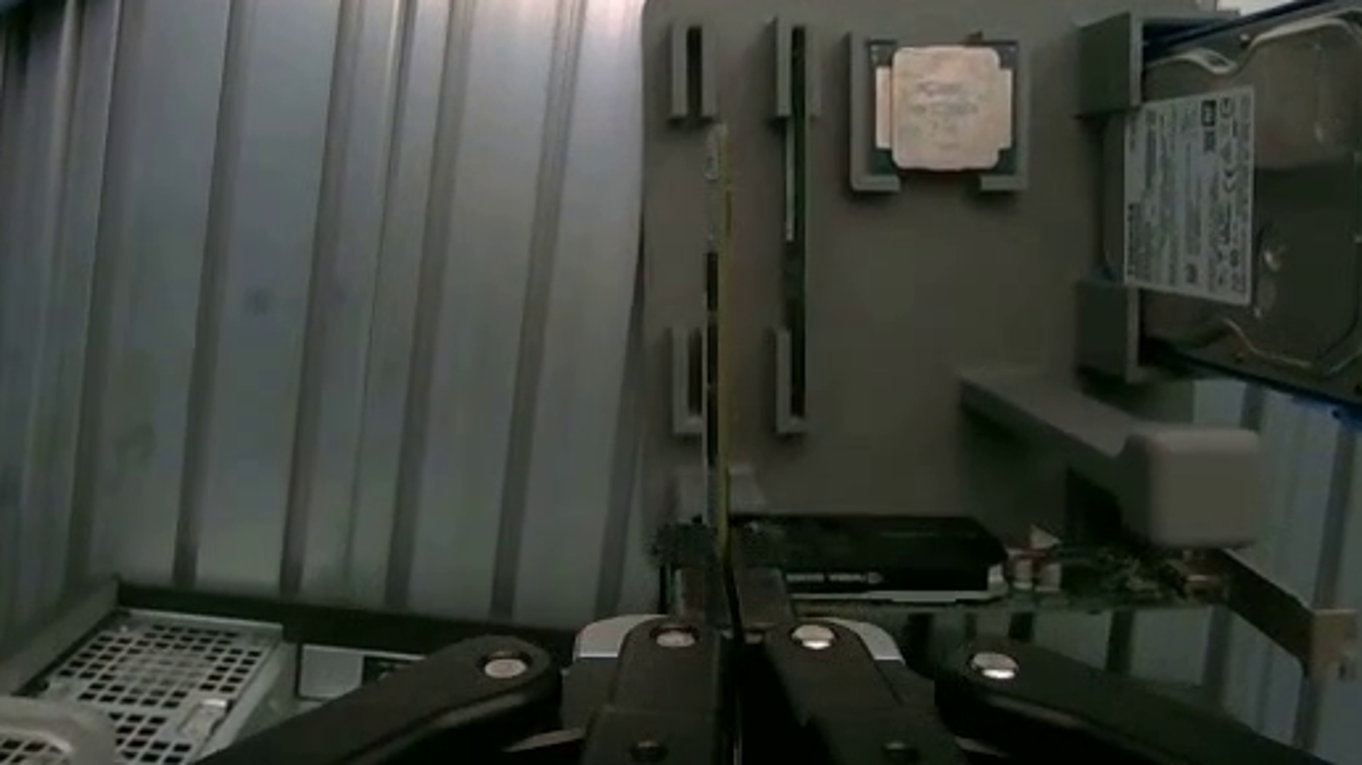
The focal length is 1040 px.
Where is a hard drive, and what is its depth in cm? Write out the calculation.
Position in the image: (1297, 209)
Edges: (1301, 3), (1301, 391)
Span in pixels = 391 - 3 = 388 px
Physical span ≈ 10.3 cm
Distance = focal length * physical span / span in pixels = 1040 * 10.3 / 388 = 27.6 cm
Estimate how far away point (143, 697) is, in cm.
32.1
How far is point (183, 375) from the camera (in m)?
0.380
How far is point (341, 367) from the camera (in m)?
0.382
